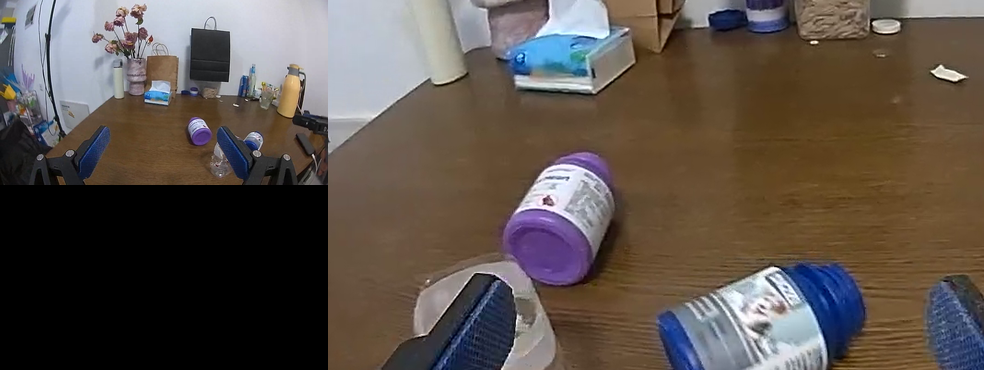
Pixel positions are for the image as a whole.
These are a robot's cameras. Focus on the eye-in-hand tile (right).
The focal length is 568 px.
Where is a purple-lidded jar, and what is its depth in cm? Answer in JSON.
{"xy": [562, 216], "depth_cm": 35.1}
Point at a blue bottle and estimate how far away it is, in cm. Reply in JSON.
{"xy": [761, 342], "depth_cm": 24.6}
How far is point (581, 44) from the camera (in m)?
0.674
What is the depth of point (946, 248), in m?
0.355
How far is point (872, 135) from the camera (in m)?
0.505
